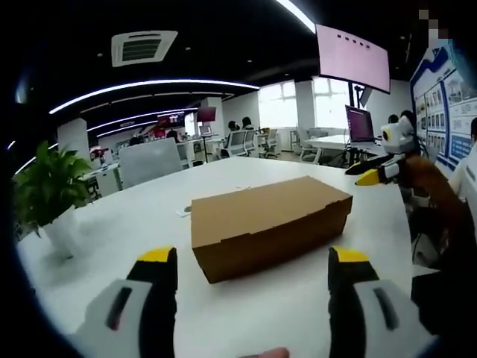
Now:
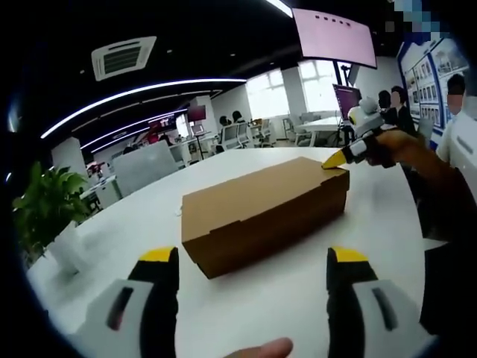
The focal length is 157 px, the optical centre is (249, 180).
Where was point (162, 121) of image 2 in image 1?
[172, 117]
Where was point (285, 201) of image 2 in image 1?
[293, 220]
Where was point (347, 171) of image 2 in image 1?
[351, 197]
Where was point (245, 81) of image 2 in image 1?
[258, 89]
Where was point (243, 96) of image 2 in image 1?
[254, 103]
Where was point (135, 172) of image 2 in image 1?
[139, 165]
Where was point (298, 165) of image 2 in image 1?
[304, 184]
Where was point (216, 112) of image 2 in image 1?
[226, 115]
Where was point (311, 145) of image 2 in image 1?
[316, 161]
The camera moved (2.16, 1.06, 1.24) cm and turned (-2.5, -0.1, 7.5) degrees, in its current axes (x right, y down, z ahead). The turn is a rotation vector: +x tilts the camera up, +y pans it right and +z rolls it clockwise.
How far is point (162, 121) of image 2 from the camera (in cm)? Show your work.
In image 1: (172, 117)
Lens distortion: too large to triangulate
Depth ~ 303.8 cm
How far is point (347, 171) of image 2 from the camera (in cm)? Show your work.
In image 1: (351, 197)
Lens distortion: too large to triangulate
Depth ~ 24.8 cm
